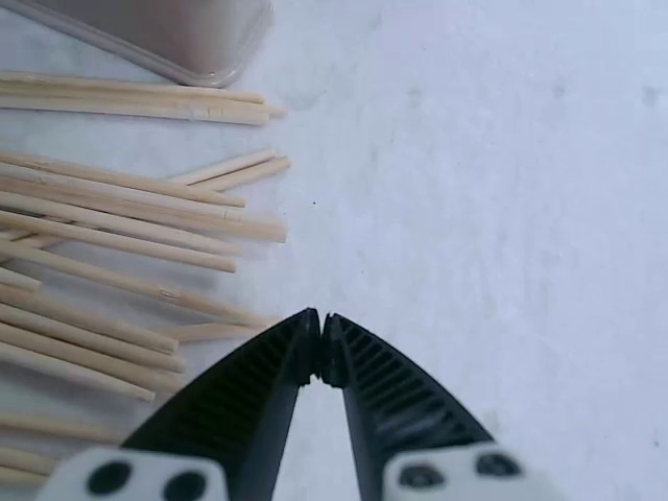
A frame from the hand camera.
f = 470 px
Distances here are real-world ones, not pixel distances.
- Kindly provide the distance between point (548, 263) and point (545, 379).
- 0.056 m
- How far away from the viewer does point (186, 470) sit?
- 0.073 m
- Find the distance between point (545, 379) and the camera.
- 0.208 m
- Point (525, 433) nearer to the lens than point (548, 263)? (Y/N)
- Y
- please estimate depth for point (34, 98)
- 0.186 m
- Does point (349, 18) or point (403, 463) sit farther from the camera?
- Point (349, 18)
- How much distance lies between point (525, 433) and point (349, 18), point to point?
- 0.223 m
